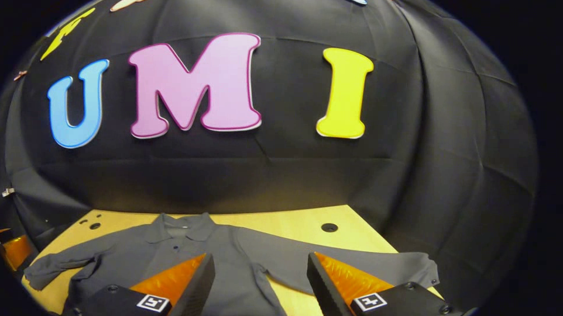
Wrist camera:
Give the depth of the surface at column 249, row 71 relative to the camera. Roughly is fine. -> Measured from the camera, the surface at column 249, row 71 is 16 inches away.
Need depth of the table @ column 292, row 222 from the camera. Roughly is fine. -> In camera coordinates, the table @ column 292, row 222 has a depth of 22 inches.
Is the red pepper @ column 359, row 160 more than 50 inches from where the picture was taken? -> I don't see any red pepper in this image.
